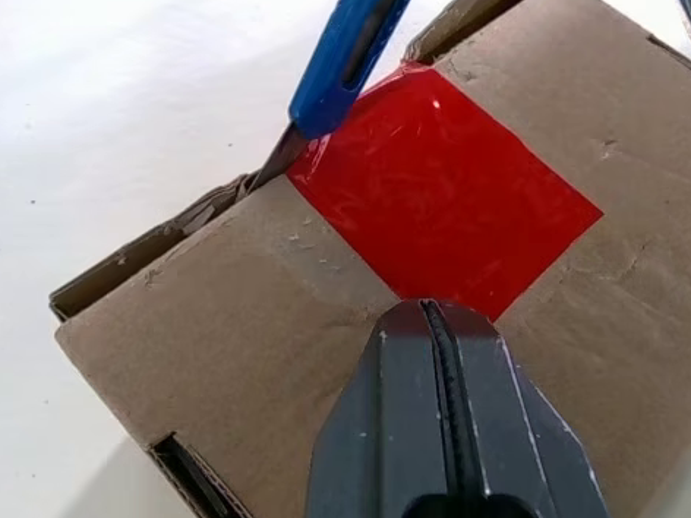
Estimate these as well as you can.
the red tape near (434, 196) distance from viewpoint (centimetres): 11.8
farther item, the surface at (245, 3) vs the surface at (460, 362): surface at (245, 3)
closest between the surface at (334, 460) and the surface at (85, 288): surface at (334, 460)
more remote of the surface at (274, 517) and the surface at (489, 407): surface at (274, 517)
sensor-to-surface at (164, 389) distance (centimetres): 9.8
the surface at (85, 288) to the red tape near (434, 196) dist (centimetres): 6.8
